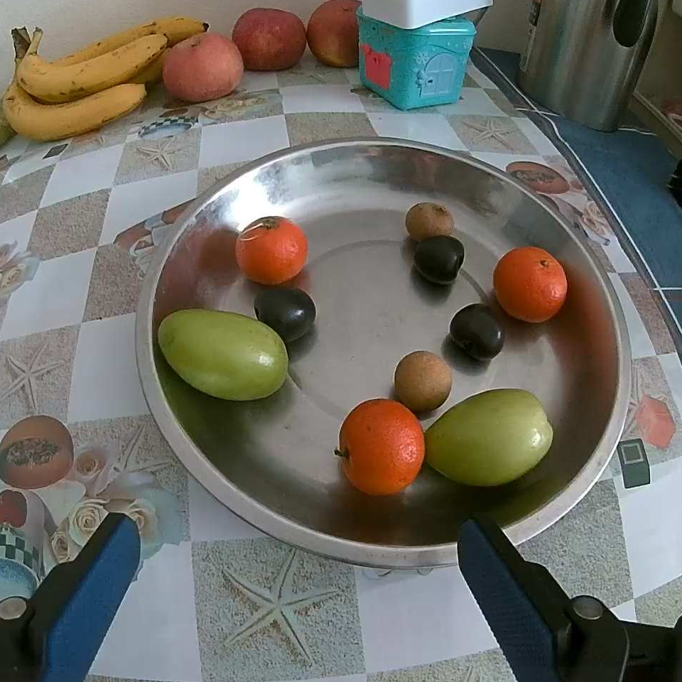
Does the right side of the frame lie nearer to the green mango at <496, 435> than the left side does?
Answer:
Yes.
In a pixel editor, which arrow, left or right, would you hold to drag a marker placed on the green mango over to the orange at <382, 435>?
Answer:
Left.
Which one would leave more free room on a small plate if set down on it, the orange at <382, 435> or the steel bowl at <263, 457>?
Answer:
The orange.
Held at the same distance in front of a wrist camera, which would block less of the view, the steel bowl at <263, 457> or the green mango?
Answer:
The green mango.
